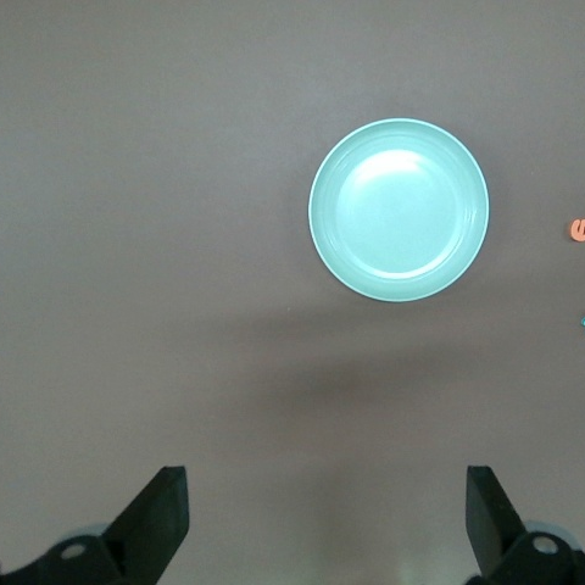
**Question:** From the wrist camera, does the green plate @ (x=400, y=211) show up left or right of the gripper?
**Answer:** right

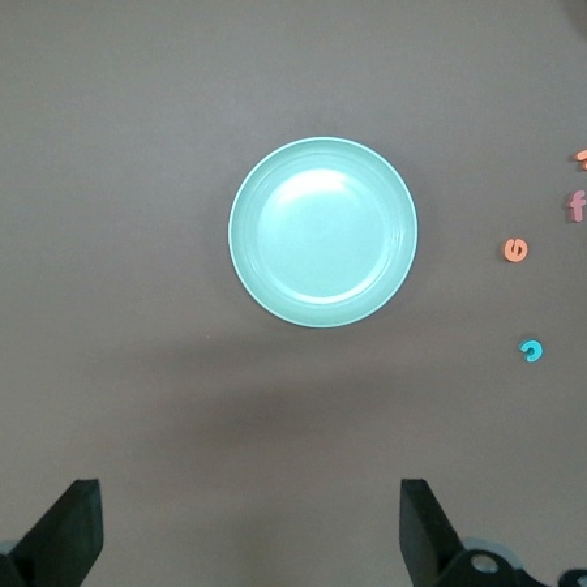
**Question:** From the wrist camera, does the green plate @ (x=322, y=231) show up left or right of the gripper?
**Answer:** right

